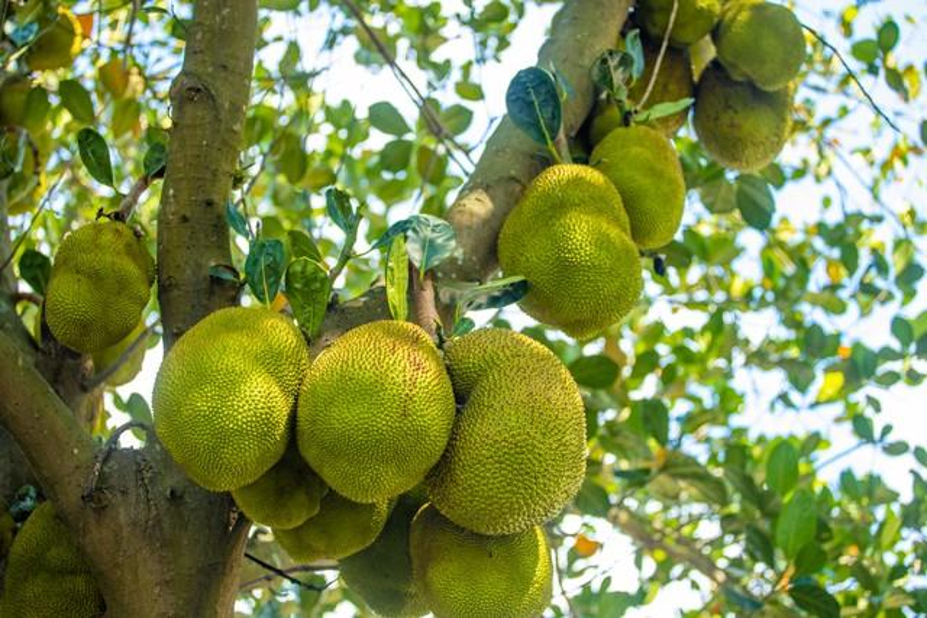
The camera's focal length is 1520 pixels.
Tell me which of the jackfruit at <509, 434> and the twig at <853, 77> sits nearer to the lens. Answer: jackfruit
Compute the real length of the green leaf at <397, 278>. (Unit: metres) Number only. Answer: 0.13
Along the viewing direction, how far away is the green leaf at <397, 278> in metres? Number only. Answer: 2.37
